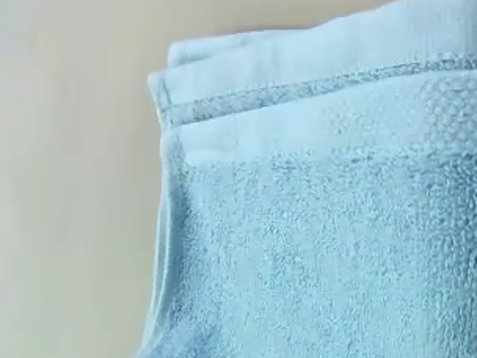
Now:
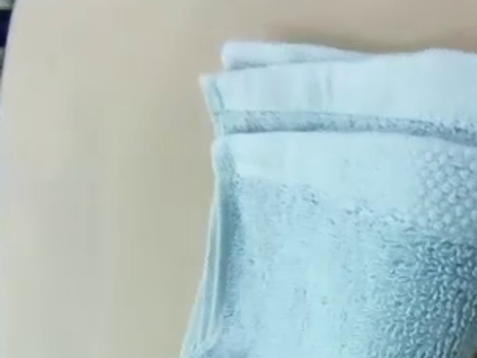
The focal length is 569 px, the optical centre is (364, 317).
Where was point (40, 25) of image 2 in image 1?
[25, 0]
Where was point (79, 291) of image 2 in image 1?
[52, 287]
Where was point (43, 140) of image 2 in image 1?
[21, 123]
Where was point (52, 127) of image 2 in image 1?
[31, 111]
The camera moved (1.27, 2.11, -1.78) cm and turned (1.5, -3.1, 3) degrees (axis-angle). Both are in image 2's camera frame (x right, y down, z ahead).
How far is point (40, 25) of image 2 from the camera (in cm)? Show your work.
Same point in image 1: (25, 0)
Lens distortion: too large to triangulate
Depth by eye: about 46.8 cm
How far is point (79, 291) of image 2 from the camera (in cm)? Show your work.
Same point in image 1: (52, 287)
Lens distortion: too large to triangulate
Depth by eye: about 42.7 cm
